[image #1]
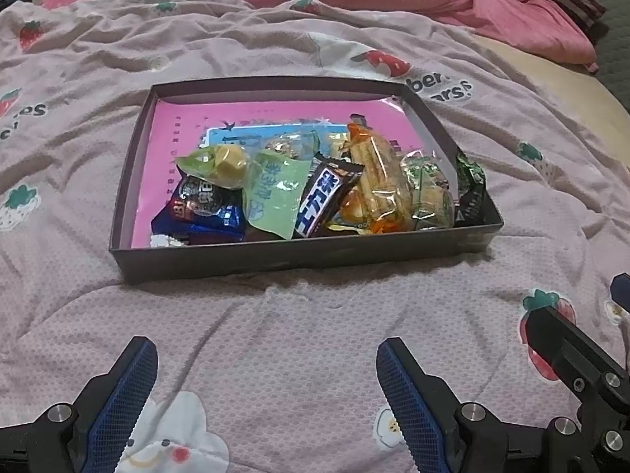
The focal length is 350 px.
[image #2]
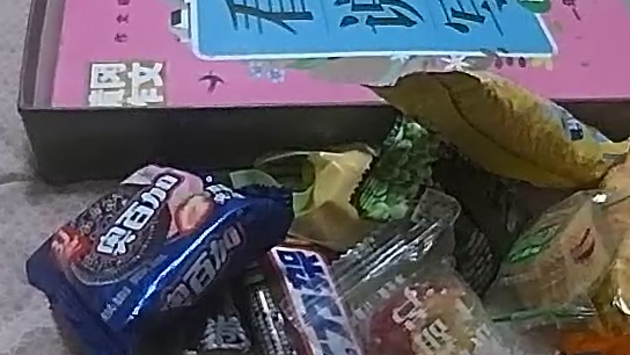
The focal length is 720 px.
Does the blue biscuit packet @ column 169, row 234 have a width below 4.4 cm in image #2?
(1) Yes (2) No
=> 2
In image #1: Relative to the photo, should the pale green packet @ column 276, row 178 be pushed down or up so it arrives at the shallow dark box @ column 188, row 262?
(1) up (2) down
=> 2
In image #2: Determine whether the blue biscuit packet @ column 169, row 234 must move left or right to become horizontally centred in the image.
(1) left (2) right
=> 2
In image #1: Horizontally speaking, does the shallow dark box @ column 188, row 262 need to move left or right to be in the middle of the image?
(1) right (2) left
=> 1
